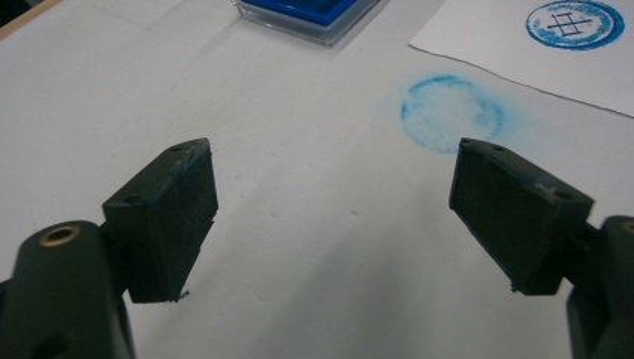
<question>Camera-wise, the surface at (328, 261) or the surface at (574, 44), which is closer?
1. the surface at (574, 44)
2. the surface at (328, 261)</question>
<answer>2.</answer>
<question>Does the camera see the surface at (298, 29) from a shorter distance than the surface at (506, 168)?
1. No
2. Yes</question>
<answer>1.</answer>
<question>So how far away from us is the surface at (576, 317) in this picture?
1. 6.4 centimetres
2. 3.2 centimetres</question>
<answer>1.</answer>
<question>Give the depth of the surface at (425, 50) relative to the camera.
1. 18.0 centimetres
2. 9.1 centimetres
3. 4.6 centimetres</question>
<answer>1.</answer>
<question>For this image, is the surface at (389, 81) less than 7 centimetres away from the camera?
1. No
2. Yes</question>
<answer>1.</answer>
